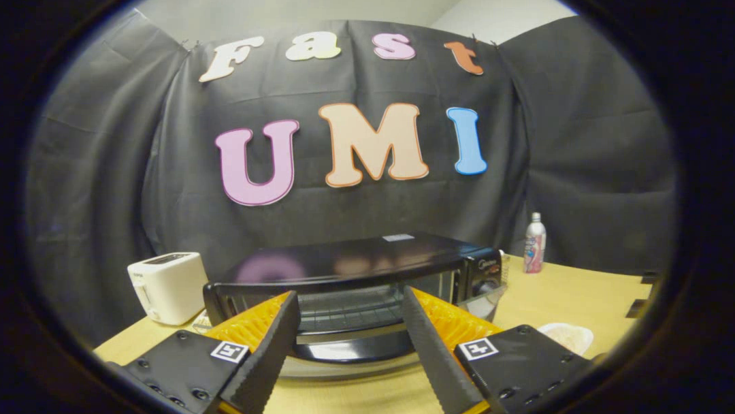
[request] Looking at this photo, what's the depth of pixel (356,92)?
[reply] 27.4 inches.
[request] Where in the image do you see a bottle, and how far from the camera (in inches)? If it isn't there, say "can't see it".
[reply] (534,243), 19.4 inches
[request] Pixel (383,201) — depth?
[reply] 28.2 inches.
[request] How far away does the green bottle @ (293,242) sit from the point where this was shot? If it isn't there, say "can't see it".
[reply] can't see it
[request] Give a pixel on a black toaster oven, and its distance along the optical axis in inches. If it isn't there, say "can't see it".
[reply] (354,276), 7.4 inches
